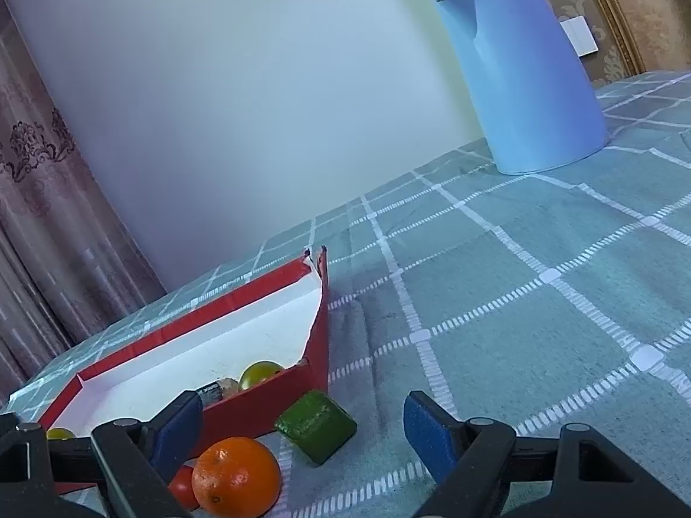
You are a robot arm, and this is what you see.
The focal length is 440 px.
If you rotated this photo by 180 degrees, would the green chunk seen at (313, 423) be the higher of the two, compared with the light blue kettle seen at (533, 95)?
yes
First claim: the orange seen at (238, 479) is closer to the camera than the light blue kettle seen at (533, 95). Second claim: the light blue kettle seen at (533, 95) is closer to the camera than the orange seen at (238, 479). Which should be rejected, the second claim or the first claim?
the second claim
Which would a lidar pulse from the camera bounce back from later: the light blue kettle seen at (533, 95) or the orange seen at (238, 479)?
the light blue kettle
Is it false that the light blue kettle seen at (533, 95) is smaller than the green chunk seen at (313, 423) in real life?
yes
Starting at the middle of the photo, does the path to the light blue kettle seen at (533, 95) head away from or towards the right border?
towards
To centre the light blue kettle seen at (533, 95) in the photo, should the light blue kettle seen at (533, 95) be slid right or left, as seen from the camera?
left
